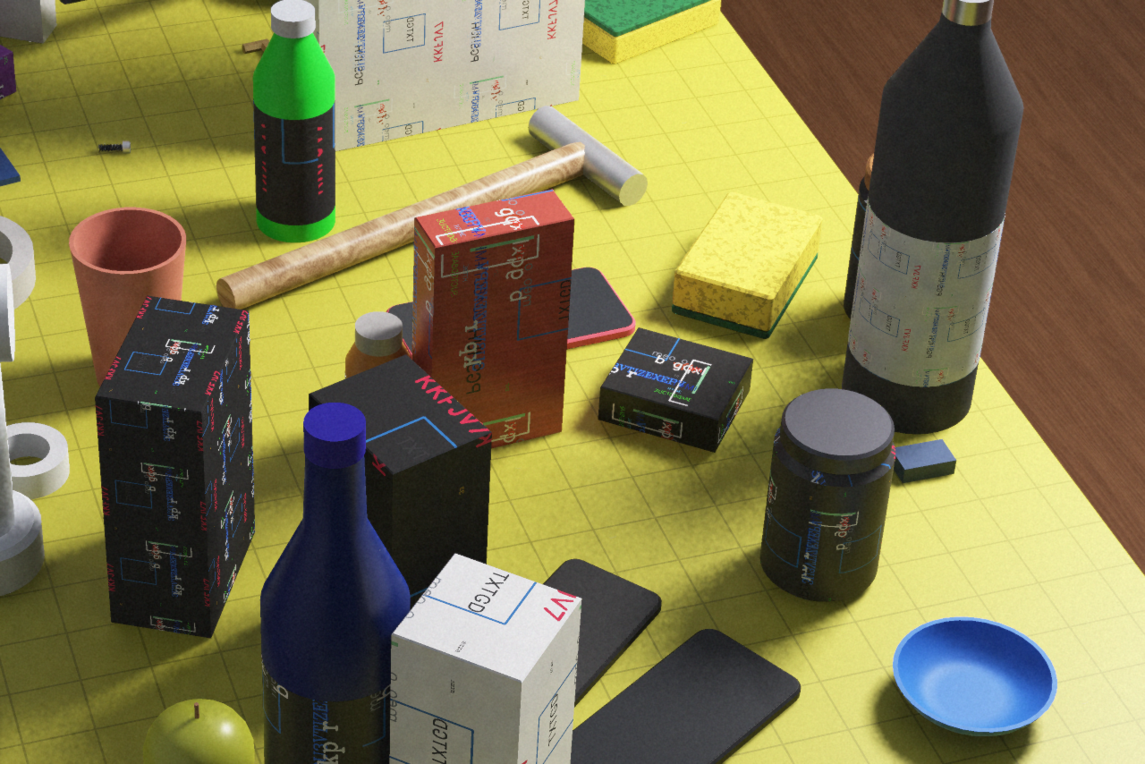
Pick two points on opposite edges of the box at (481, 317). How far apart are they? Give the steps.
Real size ≈ 10.0 cm
Edge pixels: (413, 316), (568, 320)
Apparent size = √((568 − 413)² + (320 − 316)²) = 155 px
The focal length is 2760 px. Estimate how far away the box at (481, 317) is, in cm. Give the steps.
Distance = focal length × real size ÷ apparent size = 2760 × 10.0 ÷ 155 = 178.1 cm
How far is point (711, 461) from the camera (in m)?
1.795
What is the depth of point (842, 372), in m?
1.877
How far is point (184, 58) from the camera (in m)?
2.152
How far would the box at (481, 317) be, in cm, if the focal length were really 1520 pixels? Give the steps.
Distance = focal length × real size ÷ apparent size = 1520 × 10.0 ÷ 155 = 98.1 cm
